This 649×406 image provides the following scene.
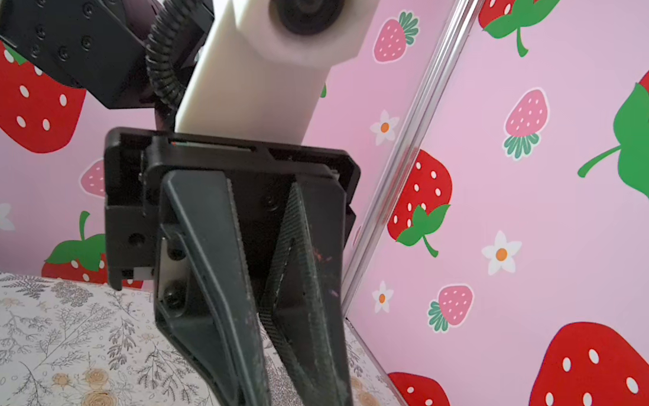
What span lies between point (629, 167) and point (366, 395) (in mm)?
462

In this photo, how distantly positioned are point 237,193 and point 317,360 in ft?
0.21

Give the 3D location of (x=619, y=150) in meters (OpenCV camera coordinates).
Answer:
(0.357, -0.057, 0.534)

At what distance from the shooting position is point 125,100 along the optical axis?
203mm

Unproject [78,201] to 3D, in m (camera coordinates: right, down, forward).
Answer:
(-0.416, -0.002, 0.635)

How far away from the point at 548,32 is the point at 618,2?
0.286ft

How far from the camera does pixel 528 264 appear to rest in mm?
591

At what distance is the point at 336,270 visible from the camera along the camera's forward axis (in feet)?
0.42

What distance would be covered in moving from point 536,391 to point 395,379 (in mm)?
264

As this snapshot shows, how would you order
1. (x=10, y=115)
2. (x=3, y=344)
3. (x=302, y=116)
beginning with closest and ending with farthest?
(x=302, y=116)
(x=3, y=344)
(x=10, y=115)

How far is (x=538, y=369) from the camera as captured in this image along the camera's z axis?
1.771ft

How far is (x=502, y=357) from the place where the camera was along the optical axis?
22.96 inches

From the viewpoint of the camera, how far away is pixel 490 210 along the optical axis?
664mm

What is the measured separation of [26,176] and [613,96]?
84.2 cm

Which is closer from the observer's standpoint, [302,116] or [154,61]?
[302,116]

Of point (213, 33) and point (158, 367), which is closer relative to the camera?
point (213, 33)

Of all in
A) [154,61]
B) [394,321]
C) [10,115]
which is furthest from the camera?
[394,321]

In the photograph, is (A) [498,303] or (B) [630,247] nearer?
(B) [630,247]

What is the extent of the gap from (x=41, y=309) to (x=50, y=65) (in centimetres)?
47.5

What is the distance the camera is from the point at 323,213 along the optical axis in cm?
14.0

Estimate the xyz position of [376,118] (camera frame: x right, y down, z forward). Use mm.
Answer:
(96, -151, 811)

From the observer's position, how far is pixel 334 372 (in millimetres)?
107

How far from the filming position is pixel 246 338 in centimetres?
10.2
